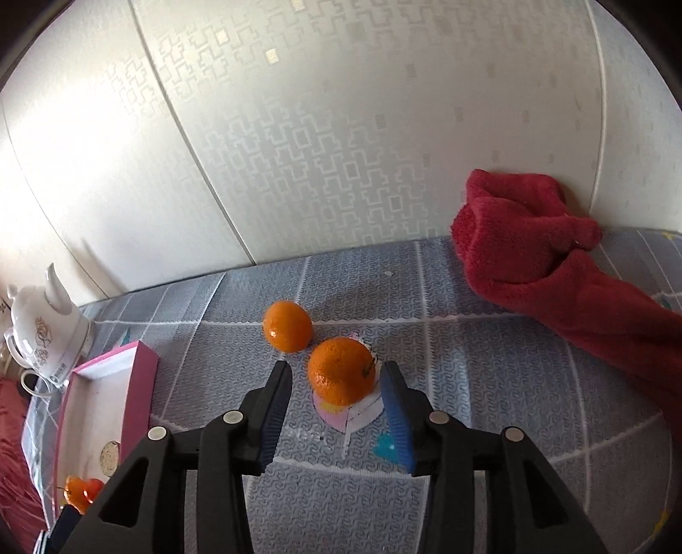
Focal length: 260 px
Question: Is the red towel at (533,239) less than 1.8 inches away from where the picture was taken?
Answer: No.

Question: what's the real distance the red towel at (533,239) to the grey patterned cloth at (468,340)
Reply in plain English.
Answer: Roughly 3.1 inches.

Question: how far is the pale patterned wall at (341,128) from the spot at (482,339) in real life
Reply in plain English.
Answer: I'd say 7.3 inches.

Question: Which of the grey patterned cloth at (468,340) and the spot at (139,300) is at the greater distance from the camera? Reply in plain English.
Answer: The spot at (139,300) is more distant.

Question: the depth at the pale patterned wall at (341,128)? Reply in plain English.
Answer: Looks like 6.8 inches.

